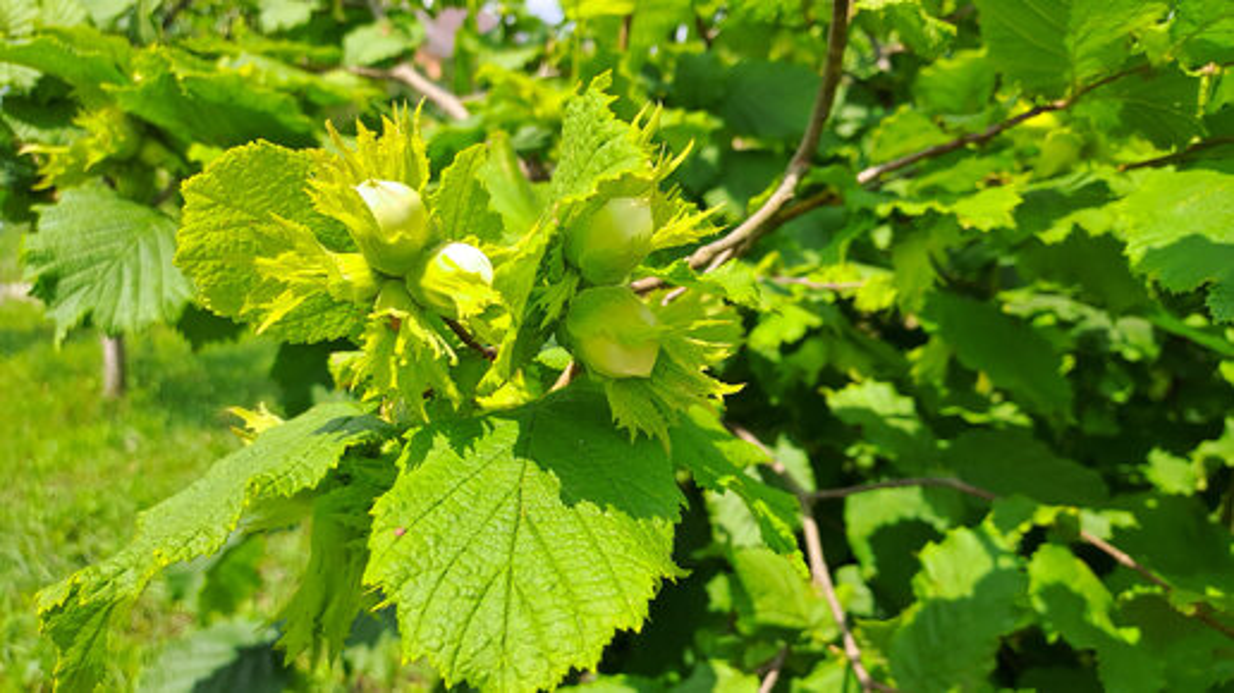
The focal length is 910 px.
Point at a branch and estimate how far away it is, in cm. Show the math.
Position in the image: (988, 132)
Endpoints: (857, 180), (1146, 68)
Size in pixels = √((1146 - 857)² + (180 - 68)²) = 310 px
Physical size ≈ 9.9 cm
Depth = focal length · physical size / size in pixels = 910 · 9.9 / 310 = 29.1 cm
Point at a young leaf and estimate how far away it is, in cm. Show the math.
Position in the image: (264, 244)
Endpoints: (214, 161), (319, 340)
Size in pixels = √((319 - 214)² + (340 - 161)²) = 208 px
Physical size ≈ 3.7 cm
Depth = focal length · physical size / size in pixels = 910 · 3.7 / 208 = 16.2 cm
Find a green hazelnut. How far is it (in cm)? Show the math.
Position in the image: (613, 333)
Endpoints: (577, 297), (651, 369)
Size in pixels = √((651 - 577)² + (369 - 297)²) = 103 px
Physical size ≈ 1.8 cm
Depth = focal length · physical size / size in pixels = 910 · 1.8 / 103 = 15.9 cm
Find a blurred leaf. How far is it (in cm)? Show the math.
Position in the image: (106, 264)
Endpoints: (39, 225), (182, 304)
Size in pixels = √((182 - 39)² + (304 - 225)²) = 163 px
Physical size ≈ 5.1 cm
Depth = focal length · physical size / size in pixels = 910 · 5.1 / 163 = 28.5 cm
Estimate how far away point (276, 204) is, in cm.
16.4
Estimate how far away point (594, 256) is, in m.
0.156
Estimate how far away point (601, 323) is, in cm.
15.6
